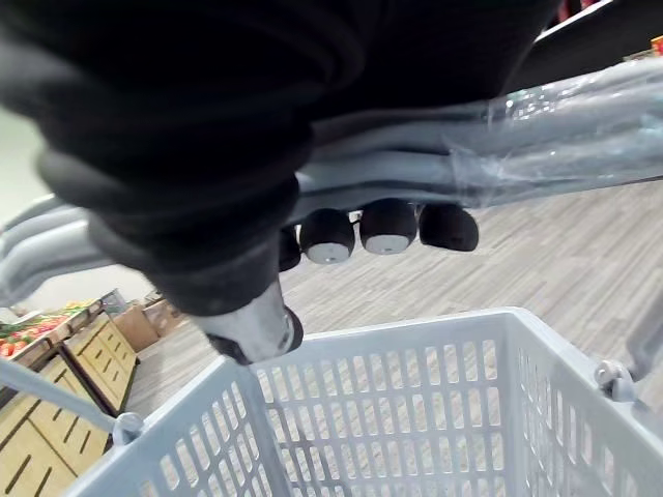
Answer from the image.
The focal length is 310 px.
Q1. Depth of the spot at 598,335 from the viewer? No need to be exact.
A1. 918 mm or so.

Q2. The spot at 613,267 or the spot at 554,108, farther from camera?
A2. That's the spot at 613,267.

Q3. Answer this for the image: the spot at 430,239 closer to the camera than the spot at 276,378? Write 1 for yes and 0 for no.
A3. 1

